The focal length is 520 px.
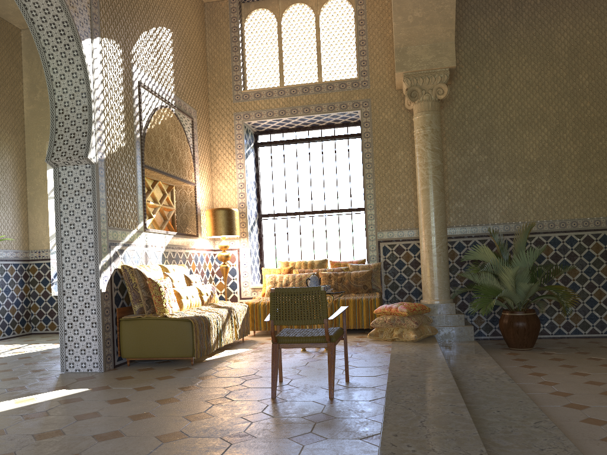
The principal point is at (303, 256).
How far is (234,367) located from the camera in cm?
772

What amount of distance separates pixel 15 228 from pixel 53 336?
2877mm

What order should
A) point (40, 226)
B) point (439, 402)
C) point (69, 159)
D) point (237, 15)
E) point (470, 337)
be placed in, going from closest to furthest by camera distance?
1. point (439, 402)
2. point (69, 159)
3. point (470, 337)
4. point (237, 15)
5. point (40, 226)

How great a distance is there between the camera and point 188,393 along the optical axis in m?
6.16

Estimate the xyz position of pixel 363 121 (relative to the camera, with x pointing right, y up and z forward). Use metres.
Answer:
(1.38, 3.12, 12.07)

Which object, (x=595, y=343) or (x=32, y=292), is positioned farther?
(x=32, y=292)

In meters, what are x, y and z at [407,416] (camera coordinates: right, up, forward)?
(0.96, -1.48, 4.86)

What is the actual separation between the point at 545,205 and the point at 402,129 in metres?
3.53

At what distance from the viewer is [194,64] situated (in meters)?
12.0

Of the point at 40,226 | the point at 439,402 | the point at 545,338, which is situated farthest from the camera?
the point at 40,226

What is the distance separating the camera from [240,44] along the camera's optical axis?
1272 centimetres

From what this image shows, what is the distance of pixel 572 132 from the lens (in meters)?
11.2

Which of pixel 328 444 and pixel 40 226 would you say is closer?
pixel 328 444

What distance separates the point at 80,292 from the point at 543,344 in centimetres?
874

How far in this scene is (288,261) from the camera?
40.1 ft

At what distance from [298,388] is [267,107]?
8204mm

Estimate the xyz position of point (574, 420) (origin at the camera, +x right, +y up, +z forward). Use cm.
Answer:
(293, -177, 568)

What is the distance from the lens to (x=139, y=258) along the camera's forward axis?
29.6ft

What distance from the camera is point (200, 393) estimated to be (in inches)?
242

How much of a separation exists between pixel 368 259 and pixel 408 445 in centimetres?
809

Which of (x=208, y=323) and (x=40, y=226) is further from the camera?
(x=40, y=226)

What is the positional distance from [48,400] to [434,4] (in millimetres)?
9539

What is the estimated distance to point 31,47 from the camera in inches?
539
